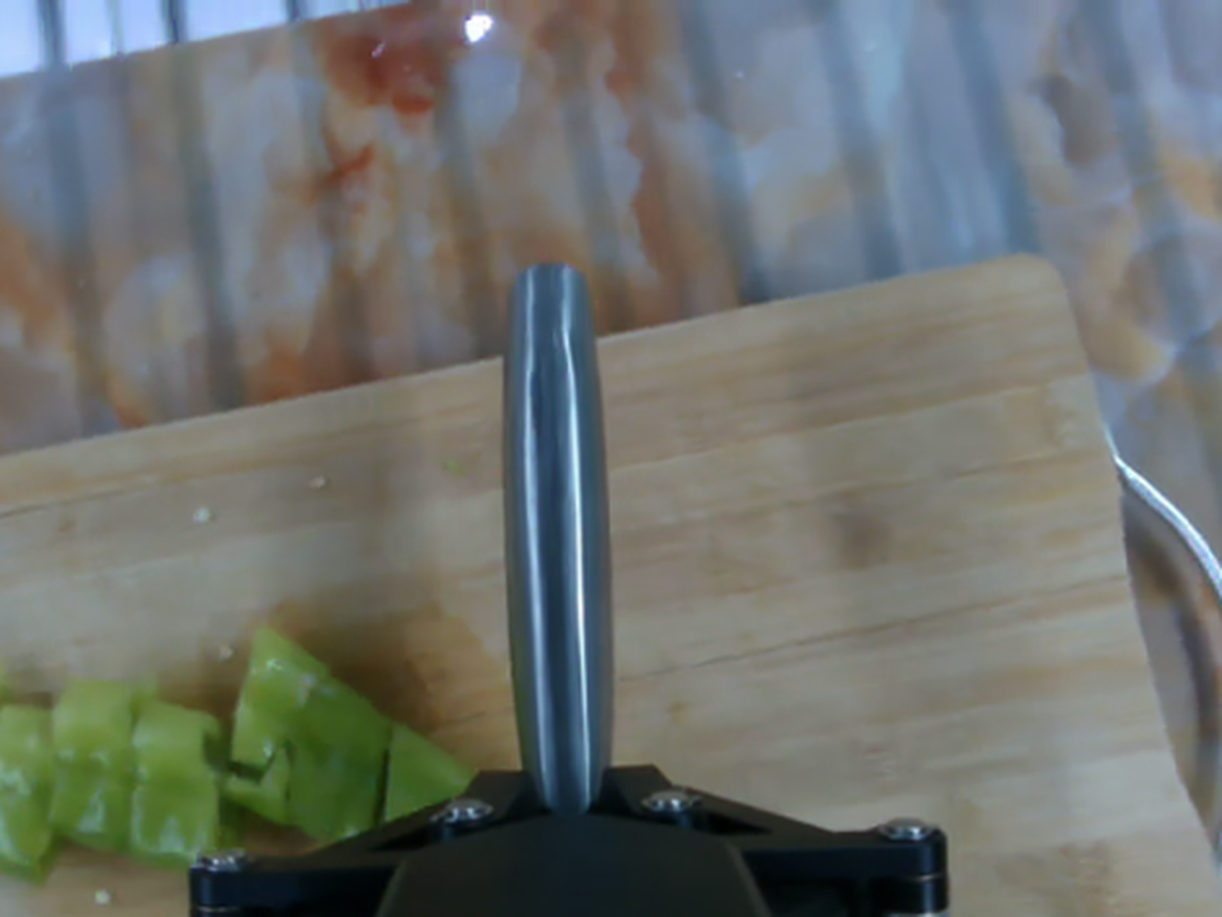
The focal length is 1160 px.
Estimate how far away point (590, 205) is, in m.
0.36
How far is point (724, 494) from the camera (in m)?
0.33
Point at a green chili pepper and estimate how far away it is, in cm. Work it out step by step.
Position in the image: (9, 843)
Endpoints: (2, 869), (33, 709)
Apparent size = √((33 − 2)² + (869 − 709)²) = 163 px
Physical size ≈ 4.1 cm
Depth = focal length × physical size / apparent size = 1160 × 4.1 / 163 = 29.2 cm
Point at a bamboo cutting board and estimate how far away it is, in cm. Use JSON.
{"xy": [882, 659], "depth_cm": 31.5}
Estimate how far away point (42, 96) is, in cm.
37.6
